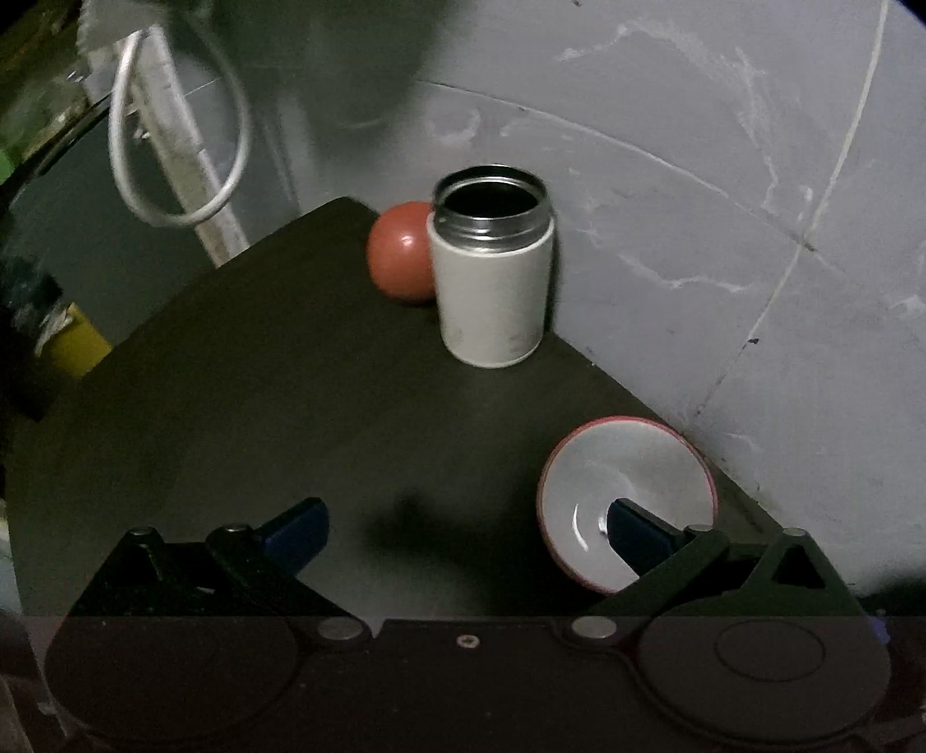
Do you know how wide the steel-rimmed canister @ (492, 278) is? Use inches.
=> 2.7 in
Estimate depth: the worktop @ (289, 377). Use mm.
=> 282 mm
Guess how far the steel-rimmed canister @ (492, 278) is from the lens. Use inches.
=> 8.9 in
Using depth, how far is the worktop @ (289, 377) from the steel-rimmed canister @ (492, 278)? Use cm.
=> 15.6 cm
